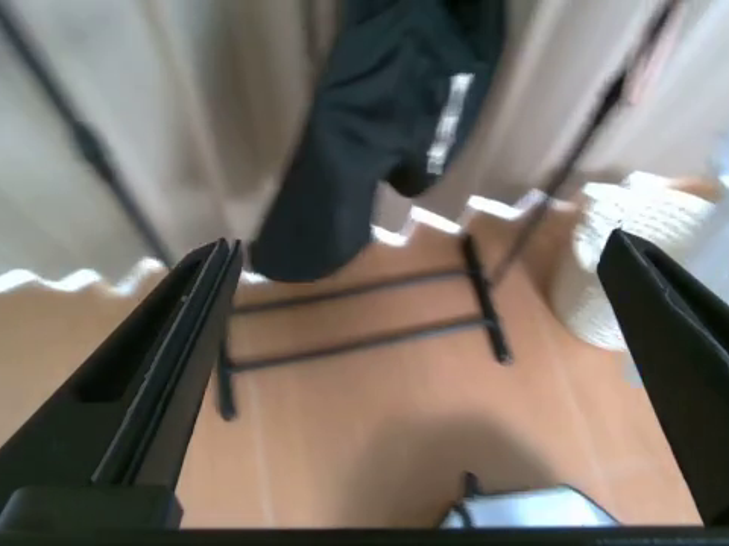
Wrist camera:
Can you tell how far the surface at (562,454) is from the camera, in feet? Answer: I'd estimate 4.0 feet.
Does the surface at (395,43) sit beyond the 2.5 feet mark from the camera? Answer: no
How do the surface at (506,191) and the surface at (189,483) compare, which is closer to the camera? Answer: The surface at (189,483), it seems.
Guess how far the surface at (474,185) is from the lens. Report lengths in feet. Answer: Approximately 4.3 feet.
